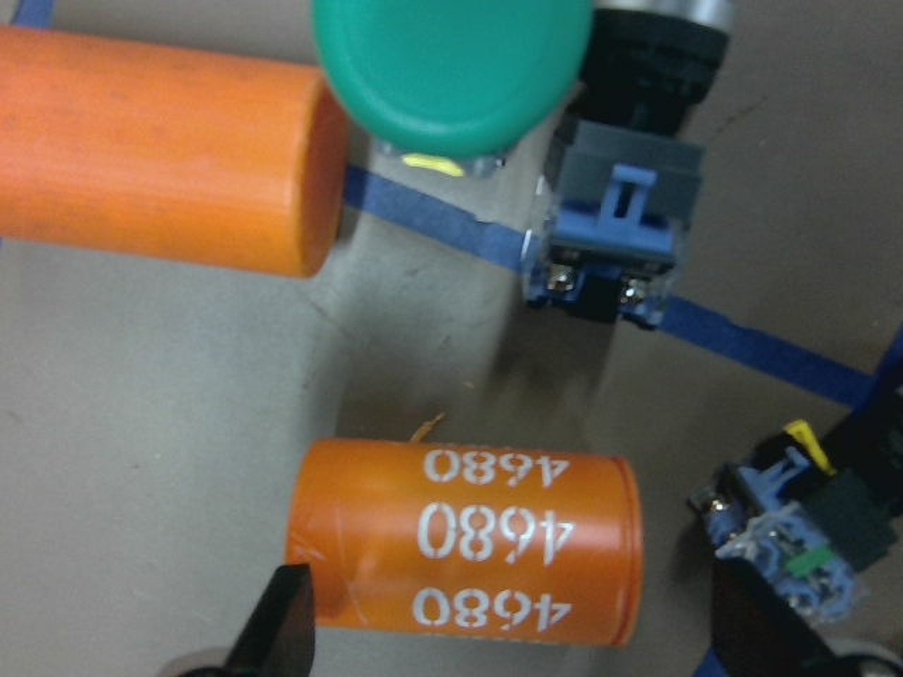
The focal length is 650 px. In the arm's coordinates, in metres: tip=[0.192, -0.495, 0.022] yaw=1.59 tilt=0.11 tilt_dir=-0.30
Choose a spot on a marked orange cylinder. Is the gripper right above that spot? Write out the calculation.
Marked orange cylinder: at (466, 543)
Spot straight below the gripper: (506, 575)
Error right in the image ≈ -0.010 m
Error up in the image ≈ 0.018 m
Image right, in the arm's axes = (cos(yaw), sin(yaw)) = (cos(1.59), sin(1.59)) = (-0.019, 1.000)
Image up, in the arm's axes = (-sin(yaw), cos(yaw)) = (-1.000, -0.019)
Move = error right × image right + error up × image up = -0.010 × (-0.019, 1.000) + 0.018 × (-1.000, -0.019) = (-0.018, -0.010) m
Goal = tip + move = (0.192, -0.495) + (-0.018, -0.010) = (0.174, -0.505) m
Length of the move = √((-0.018)² + (-0.010)²) = 0.021 m
Lined up (within 0.02 m)? 0.021 ≥ 0.02, so no
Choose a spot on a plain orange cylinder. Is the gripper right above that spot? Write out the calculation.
Plain orange cylinder: at (155, 147)
Spot straight below the gripper: (506, 575)
Error right in the image ≈ -0.068 m
Error up in the image ≈ 0.101 m
Image right, in the arm's axes = (cos(yaw), sin(yaw)) = (cos(1.59), sin(1.59)) = (-0.019, 1.000)
Image up, in the arm's axes = (-sin(yaw), cos(yaw)) = (-1.000, -0.019)
Move = error right × image right + error up × image up = -0.068 × (-0.019, 1.000) + 0.101 × (-1.000, -0.019) = (-0.100, -0.070) m
Goal = tip + move = (0.192, -0.495) + (-0.100, -0.070) = (0.092, -0.565) m
Length of the move = √((-0.100)² + (-0.070)²) = 0.122 m
Lined up (within 0.02 m)? 0.122 ≥ 0.02, so no
